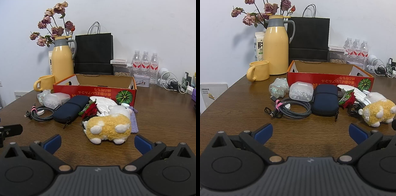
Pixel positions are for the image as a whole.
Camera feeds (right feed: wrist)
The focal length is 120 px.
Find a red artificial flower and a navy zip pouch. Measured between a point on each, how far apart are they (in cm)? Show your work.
Red artificial flower: pixel (347, 102), depth: about 32.6 cm
Navy zip pouch: pixel (325, 101), depth: about 31.8 cm
Gap in the image plane: about 6.5 cm
Depth gap = 32.6 - 31.8 = 0.8 cm
Straight-line distance = sqrt(gap in the image plane^2 + depth gap^2) = sqrt(6.5^2 + 0.8^2) = 6.5 cm
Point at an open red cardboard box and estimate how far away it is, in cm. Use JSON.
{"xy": [327, 81], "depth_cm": 41.3}
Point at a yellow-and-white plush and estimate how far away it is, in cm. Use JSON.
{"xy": [378, 114], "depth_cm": 24.4}
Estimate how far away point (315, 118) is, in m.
0.292
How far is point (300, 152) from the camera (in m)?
0.198
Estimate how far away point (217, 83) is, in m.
0.845
